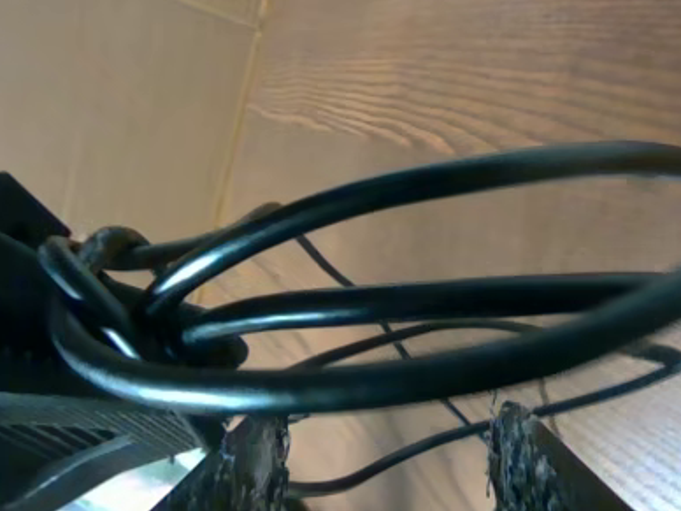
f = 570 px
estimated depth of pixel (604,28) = 355 mm
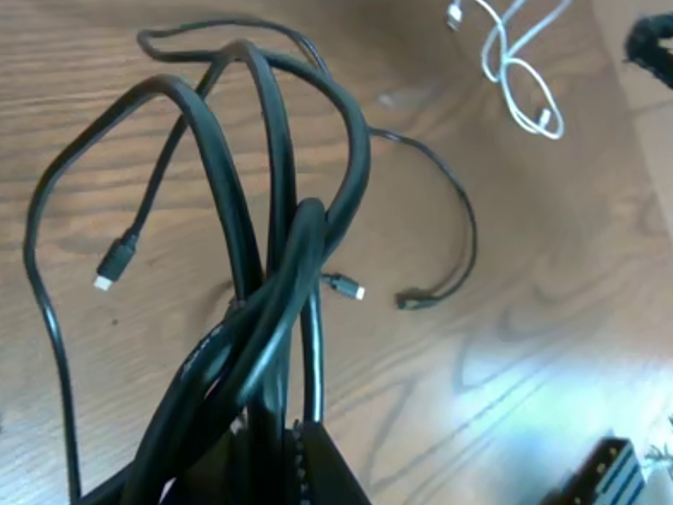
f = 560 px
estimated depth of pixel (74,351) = 288 mm
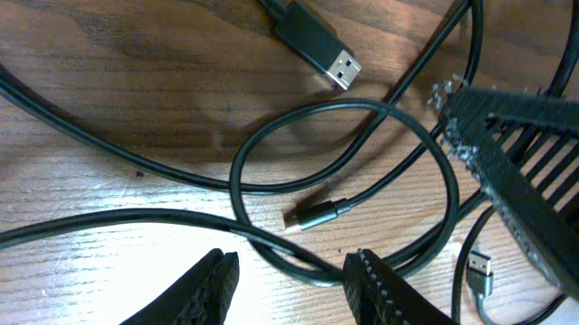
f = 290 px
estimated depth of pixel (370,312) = 82 mm
